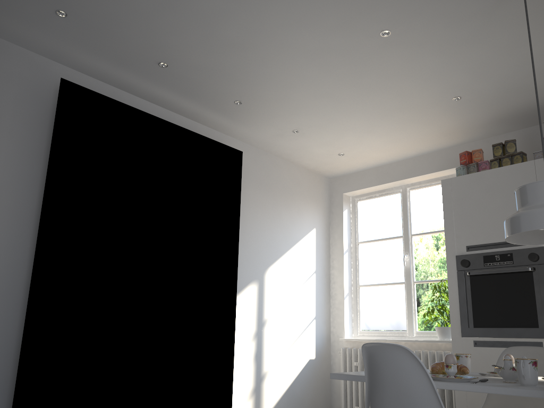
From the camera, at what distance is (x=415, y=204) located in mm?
12138

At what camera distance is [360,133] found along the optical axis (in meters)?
4.11

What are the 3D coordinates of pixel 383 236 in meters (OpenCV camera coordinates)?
(1.16, 0.14, 4.90)

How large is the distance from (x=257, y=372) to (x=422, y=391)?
2.64 metres

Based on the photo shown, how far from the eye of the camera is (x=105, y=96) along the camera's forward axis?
3166 mm

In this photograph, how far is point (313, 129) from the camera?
13.4ft

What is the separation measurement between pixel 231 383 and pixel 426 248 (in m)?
9.29

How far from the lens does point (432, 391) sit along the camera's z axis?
1589 millimetres

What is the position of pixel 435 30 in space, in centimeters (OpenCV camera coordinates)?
(95, -112, 274)

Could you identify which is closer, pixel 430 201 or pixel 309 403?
pixel 309 403

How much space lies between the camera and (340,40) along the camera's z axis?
112 inches

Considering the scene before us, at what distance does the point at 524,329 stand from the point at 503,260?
0.49m

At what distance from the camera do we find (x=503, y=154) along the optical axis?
359 centimetres

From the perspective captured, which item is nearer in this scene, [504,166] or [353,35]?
[353,35]

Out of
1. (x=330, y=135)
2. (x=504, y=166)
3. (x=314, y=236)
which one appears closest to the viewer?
(x=504, y=166)

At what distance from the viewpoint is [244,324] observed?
4.04 metres

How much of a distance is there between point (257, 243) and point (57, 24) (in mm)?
2338

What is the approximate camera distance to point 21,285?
110 inches

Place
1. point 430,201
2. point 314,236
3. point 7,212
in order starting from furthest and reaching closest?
point 430,201 > point 314,236 > point 7,212

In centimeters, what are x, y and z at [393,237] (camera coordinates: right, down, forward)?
(124, 16, 480)

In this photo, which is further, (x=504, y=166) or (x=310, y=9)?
(x=504, y=166)

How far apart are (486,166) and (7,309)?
3.48 meters

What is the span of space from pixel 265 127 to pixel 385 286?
203 centimetres
